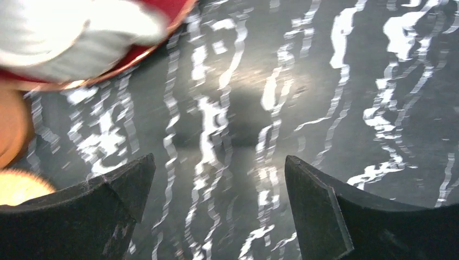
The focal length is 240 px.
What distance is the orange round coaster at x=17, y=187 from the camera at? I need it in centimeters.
Around 23.6 centimeters.
